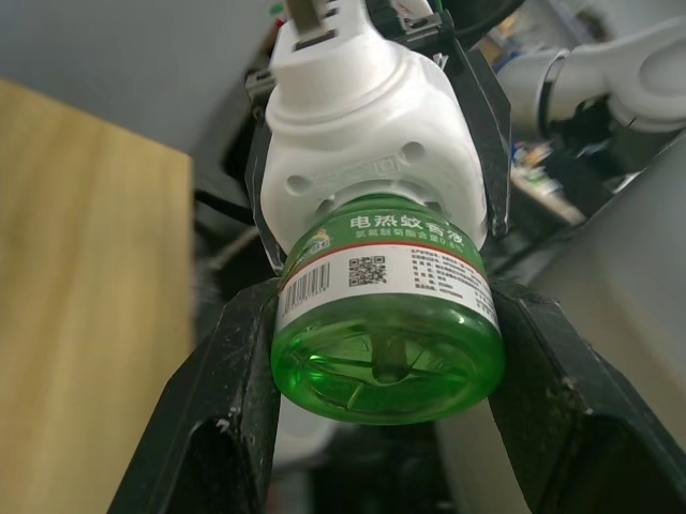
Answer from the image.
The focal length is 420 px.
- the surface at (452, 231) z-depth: 7.9 centimetres
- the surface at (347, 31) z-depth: 8.5 centimetres
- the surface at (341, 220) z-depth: 8.0 centimetres
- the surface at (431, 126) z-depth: 8.9 centimetres
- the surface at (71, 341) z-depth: 34.3 centimetres
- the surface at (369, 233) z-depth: 7.6 centimetres
